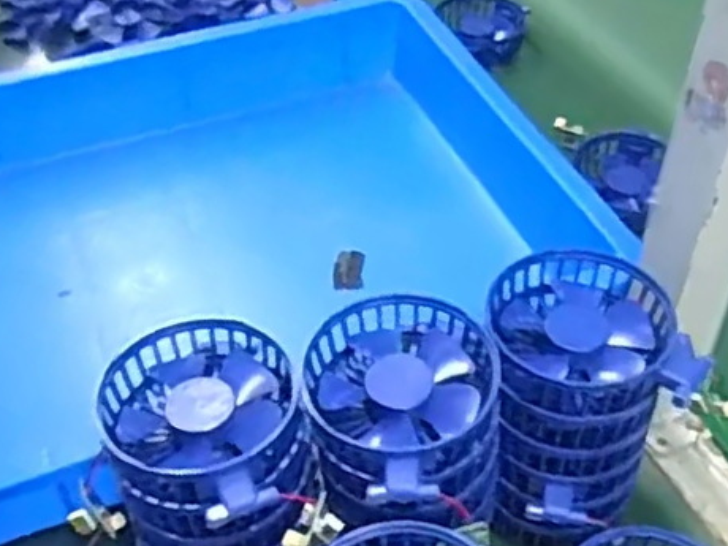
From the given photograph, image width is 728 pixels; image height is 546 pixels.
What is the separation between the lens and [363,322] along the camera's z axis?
1.505ft

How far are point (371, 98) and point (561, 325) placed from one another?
405 mm

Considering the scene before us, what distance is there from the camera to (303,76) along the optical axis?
0.809m

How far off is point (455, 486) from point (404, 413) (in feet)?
0.136

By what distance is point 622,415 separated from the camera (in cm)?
43.8

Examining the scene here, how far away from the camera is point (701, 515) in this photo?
53.4cm

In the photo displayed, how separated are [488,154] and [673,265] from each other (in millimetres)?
283

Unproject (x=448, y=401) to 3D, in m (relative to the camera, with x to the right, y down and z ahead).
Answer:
(0.039, 0.059, 0.432)

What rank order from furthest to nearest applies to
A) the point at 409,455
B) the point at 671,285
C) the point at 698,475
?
the point at 698,475, the point at 671,285, the point at 409,455

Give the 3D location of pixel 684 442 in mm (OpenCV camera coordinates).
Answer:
(192, 102, 562)

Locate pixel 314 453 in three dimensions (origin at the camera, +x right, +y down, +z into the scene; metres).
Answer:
(-0.022, 0.080, 0.419)

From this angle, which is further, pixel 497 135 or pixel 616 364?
pixel 497 135

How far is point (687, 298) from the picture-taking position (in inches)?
19.35

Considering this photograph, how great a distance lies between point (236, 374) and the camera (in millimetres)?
450

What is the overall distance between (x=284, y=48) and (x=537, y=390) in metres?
0.457

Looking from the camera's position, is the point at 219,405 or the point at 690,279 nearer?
the point at 219,405

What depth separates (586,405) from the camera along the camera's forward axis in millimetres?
437

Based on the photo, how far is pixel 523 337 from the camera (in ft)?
1.501

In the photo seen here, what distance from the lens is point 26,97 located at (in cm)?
72.3

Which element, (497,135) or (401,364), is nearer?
(401,364)

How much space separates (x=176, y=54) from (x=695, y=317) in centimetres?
47.2

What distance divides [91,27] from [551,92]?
17.03 inches

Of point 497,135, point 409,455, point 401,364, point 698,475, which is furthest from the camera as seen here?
point 497,135
